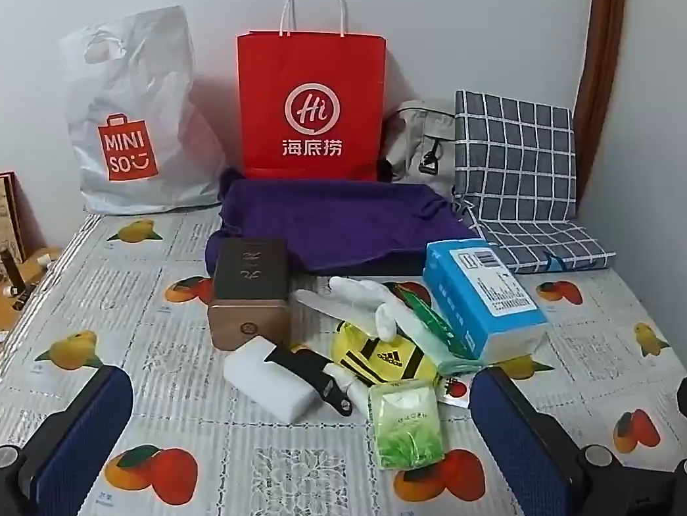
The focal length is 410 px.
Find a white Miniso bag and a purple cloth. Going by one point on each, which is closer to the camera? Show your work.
White Miniso bag: at (146, 151), depth: about 54.4 cm
Purple cloth: at (336, 226), depth: about 61.1 cm
Depths: 54.4 < 61.1
Answer: white Miniso bag
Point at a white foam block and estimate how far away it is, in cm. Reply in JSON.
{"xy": [263, 380], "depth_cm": 34.2}
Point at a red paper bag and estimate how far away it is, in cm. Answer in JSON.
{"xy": [310, 89], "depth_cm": 58.8}
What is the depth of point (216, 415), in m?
0.344
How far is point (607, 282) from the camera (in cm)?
51.3
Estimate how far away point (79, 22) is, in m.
0.584
